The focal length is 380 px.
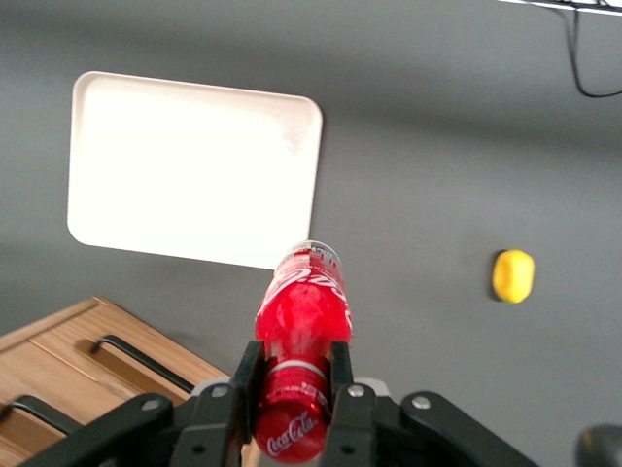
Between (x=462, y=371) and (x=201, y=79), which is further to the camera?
(x=462, y=371)

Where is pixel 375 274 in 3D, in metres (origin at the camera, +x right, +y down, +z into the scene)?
(0.096, 0.065, 0.598)

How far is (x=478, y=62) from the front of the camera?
0.553m

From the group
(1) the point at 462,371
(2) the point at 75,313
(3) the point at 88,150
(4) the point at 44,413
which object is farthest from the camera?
(1) the point at 462,371

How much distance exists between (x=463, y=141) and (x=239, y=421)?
0.557 m

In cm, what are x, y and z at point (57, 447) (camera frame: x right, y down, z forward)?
(-6.0, 5.0, 8.6)

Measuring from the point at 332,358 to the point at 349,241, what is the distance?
464 millimetres

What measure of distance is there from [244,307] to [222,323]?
0.046 m

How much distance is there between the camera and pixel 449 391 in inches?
24.44

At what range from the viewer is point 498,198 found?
1.899ft

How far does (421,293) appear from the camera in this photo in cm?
60.0

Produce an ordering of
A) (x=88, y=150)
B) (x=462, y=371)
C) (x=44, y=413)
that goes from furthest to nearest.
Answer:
(x=462, y=371) > (x=88, y=150) > (x=44, y=413)

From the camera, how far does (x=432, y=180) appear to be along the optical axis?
1.893 feet

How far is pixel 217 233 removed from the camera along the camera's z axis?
593 millimetres

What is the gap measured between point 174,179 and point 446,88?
0.438 m

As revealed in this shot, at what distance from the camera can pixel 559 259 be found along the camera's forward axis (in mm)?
590

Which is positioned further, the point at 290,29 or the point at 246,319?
the point at 246,319

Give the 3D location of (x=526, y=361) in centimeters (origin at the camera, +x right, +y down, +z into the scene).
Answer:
(34.8, 21.0, 61.2)

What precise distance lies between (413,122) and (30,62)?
58.7cm

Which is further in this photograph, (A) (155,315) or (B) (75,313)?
(A) (155,315)

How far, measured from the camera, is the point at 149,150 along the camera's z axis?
22.71 inches

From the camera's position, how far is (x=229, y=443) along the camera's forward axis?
91 millimetres

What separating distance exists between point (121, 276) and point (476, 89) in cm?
62.7
